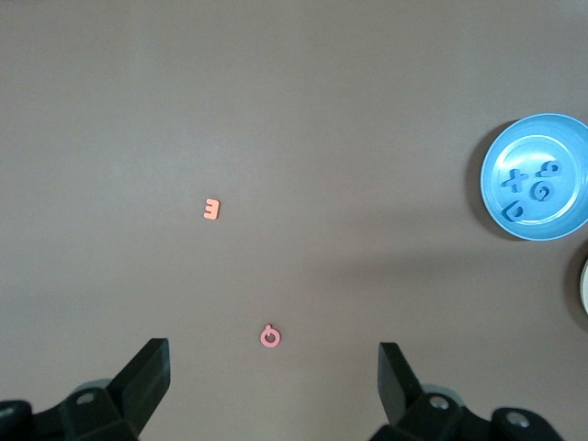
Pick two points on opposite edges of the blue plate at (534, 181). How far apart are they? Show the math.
Actual size ≈ 19.4 cm
Edges: (534, 116), (534, 240)
Apparent size = 240 − 116 = 124 px
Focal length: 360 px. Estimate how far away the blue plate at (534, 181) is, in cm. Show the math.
Depth = focal length × actual size ÷ apparent size = 360 × 19.4 ÷ 124 = 56.3 cm
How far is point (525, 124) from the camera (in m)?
0.55
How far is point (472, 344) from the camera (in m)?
0.61
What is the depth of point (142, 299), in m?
0.61
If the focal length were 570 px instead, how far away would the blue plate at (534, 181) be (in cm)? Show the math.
Depth = focal length × actual size ÷ apparent size = 570 × 19.4 ÷ 124 = 89.2 cm
